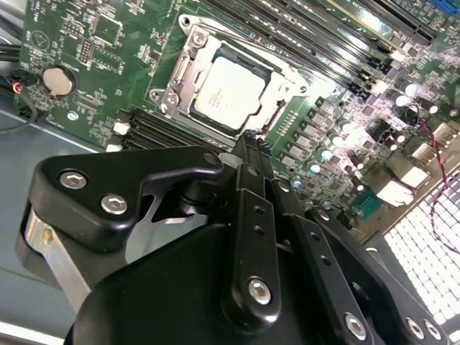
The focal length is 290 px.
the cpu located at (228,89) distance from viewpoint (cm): 20.2
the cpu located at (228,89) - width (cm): 4.3
